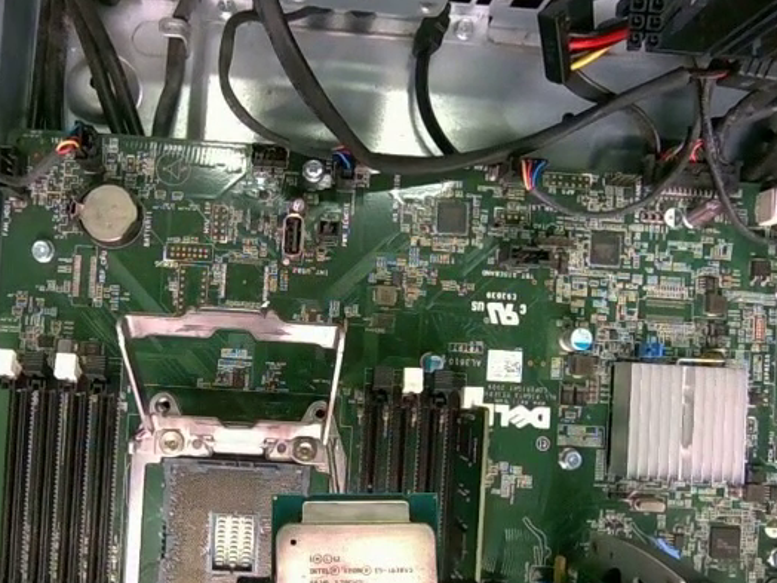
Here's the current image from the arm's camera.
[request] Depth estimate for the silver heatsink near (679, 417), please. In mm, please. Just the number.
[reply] 205
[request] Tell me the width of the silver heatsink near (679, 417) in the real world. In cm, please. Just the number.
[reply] 4.5
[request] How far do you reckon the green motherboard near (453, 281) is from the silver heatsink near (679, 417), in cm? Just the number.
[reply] 9.3
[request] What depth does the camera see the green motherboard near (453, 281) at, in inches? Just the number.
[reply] 8.4
